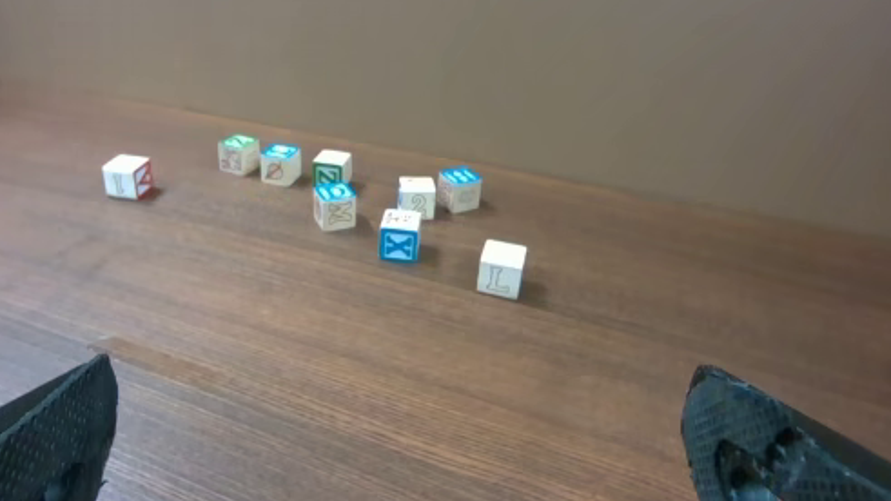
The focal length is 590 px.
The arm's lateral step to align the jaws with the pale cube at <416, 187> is 1 cm right.
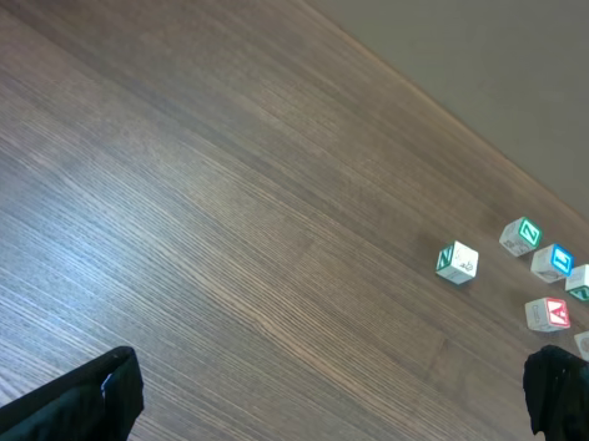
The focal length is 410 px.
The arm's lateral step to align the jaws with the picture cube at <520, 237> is 21 cm right.
